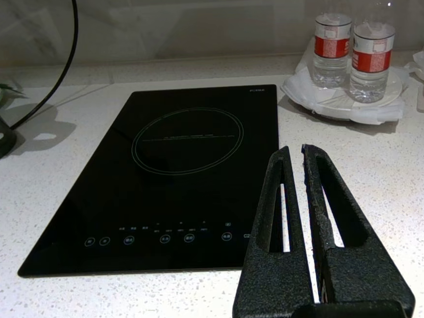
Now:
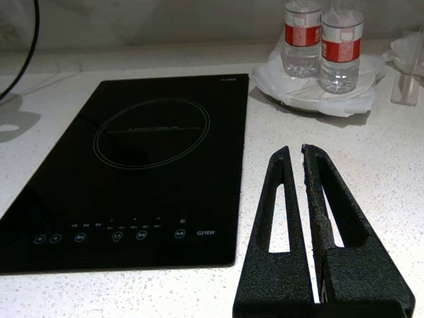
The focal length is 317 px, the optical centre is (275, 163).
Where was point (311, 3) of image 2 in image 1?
[342, 16]
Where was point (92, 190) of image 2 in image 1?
[135, 195]
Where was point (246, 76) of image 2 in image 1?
[274, 86]
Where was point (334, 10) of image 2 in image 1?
[367, 22]
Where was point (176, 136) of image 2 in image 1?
[212, 144]
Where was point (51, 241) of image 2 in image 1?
[100, 244]
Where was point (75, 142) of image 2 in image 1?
[113, 150]
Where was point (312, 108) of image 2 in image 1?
[344, 117]
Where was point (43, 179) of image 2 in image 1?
[86, 184]
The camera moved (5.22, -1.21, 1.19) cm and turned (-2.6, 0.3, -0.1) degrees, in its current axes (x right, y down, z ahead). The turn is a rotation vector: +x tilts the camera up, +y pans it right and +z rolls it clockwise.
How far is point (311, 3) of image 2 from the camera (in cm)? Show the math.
Same point in image 1: (342, 16)
Lens distortion: small
With the camera's turn undone = (342, 16) rotated by (2.6, -0.3, 0.1) degrees = (342, -2)
Shift in x = 342 − 311 = 31 px
Pixels from centre = 342 − 275 = 67 px
Depth = (focal length × move right − pixels from centre × move ahead) / shift = (317 × 5.22 − 67 × 1.19) / 31 = (1654.74 − 79.73) / 31 = 1575.01 / 31 = 50.8 cm
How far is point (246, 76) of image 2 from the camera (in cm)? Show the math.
Same point in image 1: (274, 86)
Lens distortion: small
With the camera's turn undone = (274, 86) rotated by (2.6, -0.3, 0.1) degrees = (272, 71)
Shift in x = 272 − 246 = 26 px
Pixels from centre = 272 − 275 = -3 px
Depth = (focal length × move right − pixels from centre × move ahead) / shift = (317 × 5.22 − (-3) × 1.19) / 26 = (1654.74 − (-3.57)) / 26 = 1658.31 / 26 = 63.8 cm
